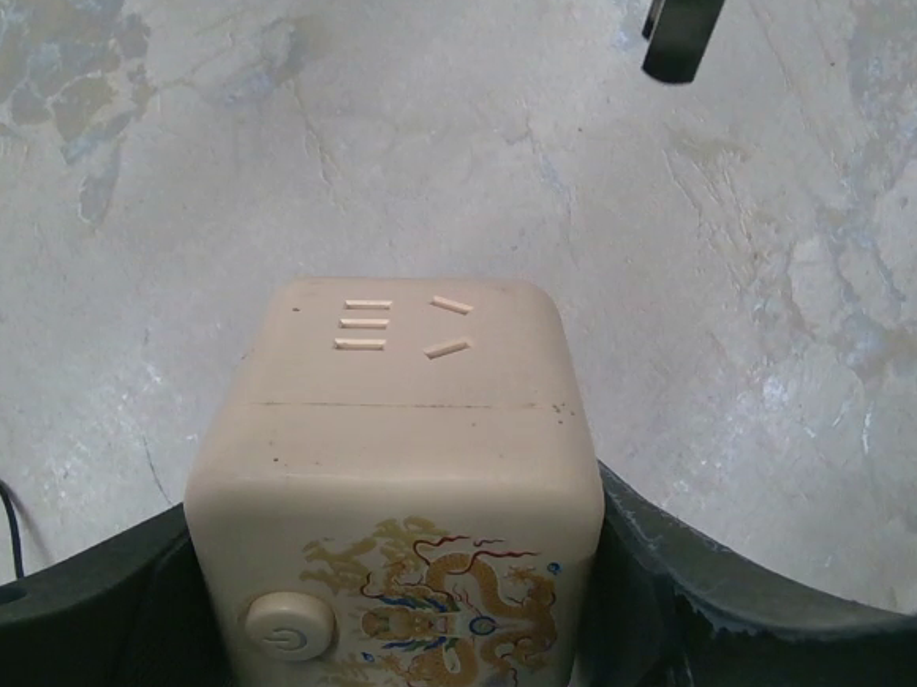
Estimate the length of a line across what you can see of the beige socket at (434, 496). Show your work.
Physical size ≈ 5.5 cm
Opposite edges: (185, 496), (601, 496)
Apparent size = 601 − 185 = 416 px
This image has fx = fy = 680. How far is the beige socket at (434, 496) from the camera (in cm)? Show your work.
Distance = focal length × physical size / apparent size = 680 × 5.5 / 416 = 9.0 cm
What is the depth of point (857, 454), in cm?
28.3
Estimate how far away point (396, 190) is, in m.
0.285
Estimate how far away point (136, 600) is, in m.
0.077
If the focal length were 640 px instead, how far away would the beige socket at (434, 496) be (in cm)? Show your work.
Distance = focal length × physical size / apparent size = 640 × 5.5 / 416 = 8.5 cm
